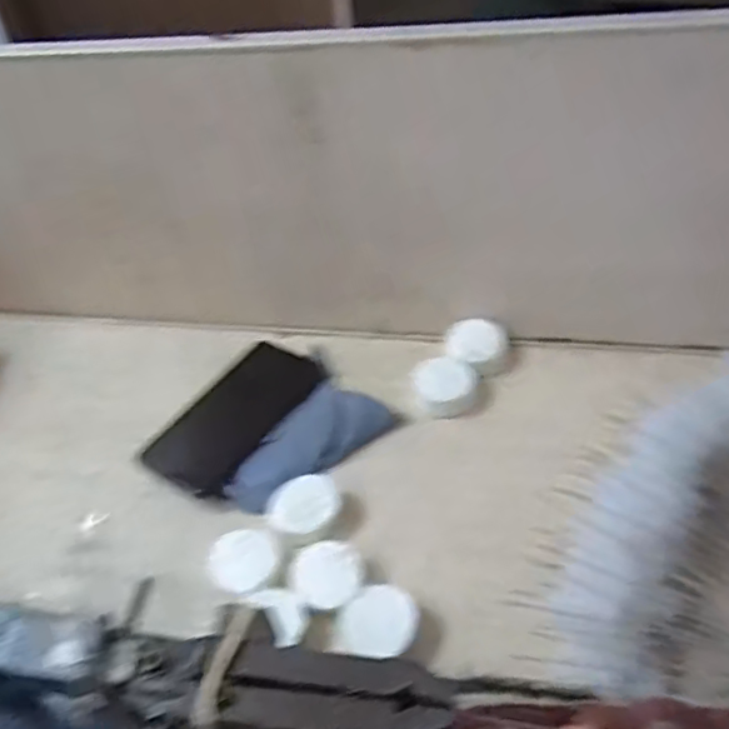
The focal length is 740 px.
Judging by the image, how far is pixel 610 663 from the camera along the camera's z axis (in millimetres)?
442

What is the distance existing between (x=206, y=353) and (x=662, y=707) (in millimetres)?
451

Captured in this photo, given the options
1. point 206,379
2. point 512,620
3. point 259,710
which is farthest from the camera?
point 206,379

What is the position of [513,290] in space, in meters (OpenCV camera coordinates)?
(0.125, -0.062, 0.622)

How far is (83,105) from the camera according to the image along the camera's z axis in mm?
595

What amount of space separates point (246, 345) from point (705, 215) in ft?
1.312

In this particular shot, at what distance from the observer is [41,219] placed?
66.6 cm

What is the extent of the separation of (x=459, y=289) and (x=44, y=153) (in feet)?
1.221

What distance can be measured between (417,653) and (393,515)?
10.5 centimetres

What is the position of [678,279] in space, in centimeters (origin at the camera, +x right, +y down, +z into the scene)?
(26.5, -7.2, 62.8)

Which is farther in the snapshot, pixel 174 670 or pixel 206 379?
pixel 206 379

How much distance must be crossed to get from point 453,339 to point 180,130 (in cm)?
27.7

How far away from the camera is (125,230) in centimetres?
64.7

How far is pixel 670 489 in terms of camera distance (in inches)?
18.95

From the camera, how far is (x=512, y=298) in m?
0.624

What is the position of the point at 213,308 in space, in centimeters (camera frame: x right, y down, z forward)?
(-13.7, -5.1, 66.9)

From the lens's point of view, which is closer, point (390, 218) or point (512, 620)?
point (512, 620)

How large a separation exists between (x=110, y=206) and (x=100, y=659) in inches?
16.51

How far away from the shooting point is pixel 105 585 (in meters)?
0.539

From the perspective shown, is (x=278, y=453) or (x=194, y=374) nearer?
(x=278, y=453)

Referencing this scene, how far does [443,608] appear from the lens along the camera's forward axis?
0.490 meters

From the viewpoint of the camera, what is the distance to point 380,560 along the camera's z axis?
521 mm

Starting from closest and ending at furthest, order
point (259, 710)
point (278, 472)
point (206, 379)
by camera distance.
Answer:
point (259, 710) → point (278, 472) → point (206, 379)
